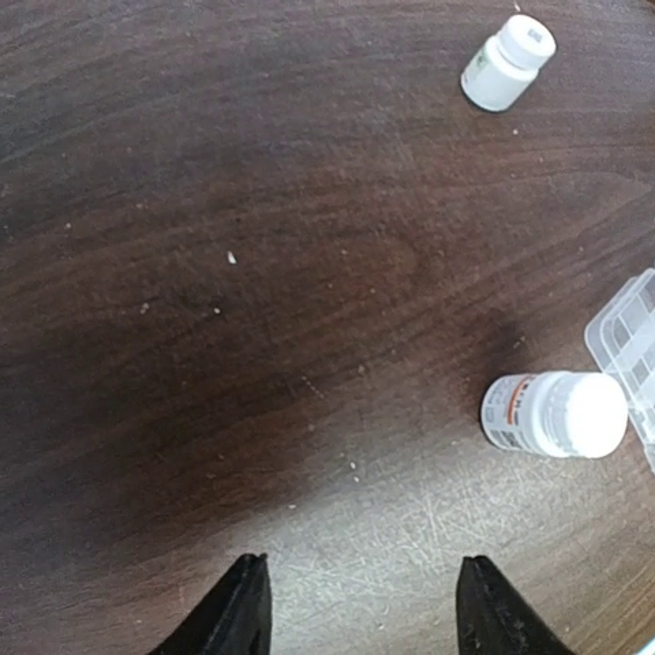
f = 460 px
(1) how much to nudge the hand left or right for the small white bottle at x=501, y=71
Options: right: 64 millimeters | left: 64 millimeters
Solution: right: 64 millimeters
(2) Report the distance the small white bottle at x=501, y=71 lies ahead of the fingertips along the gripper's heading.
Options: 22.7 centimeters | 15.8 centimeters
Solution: 15.8 centimeters
